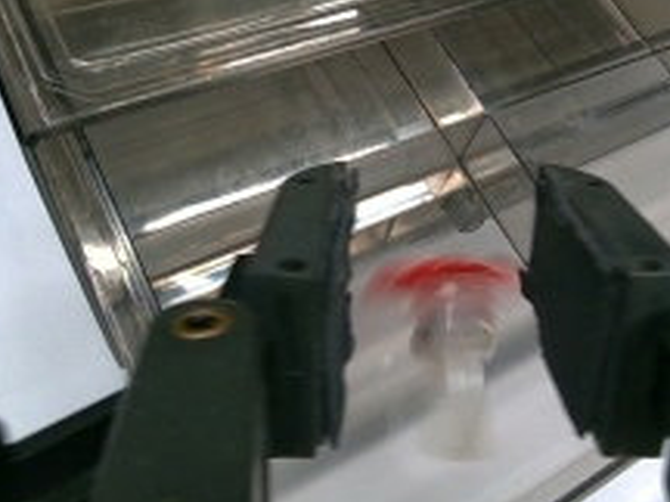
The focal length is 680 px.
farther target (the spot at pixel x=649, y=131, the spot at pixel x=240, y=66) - The spot at pixel x=649, y=131
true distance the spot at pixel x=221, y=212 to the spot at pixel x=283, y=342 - 13 cm
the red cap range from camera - 21 cm
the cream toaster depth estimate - No cream toaster visible
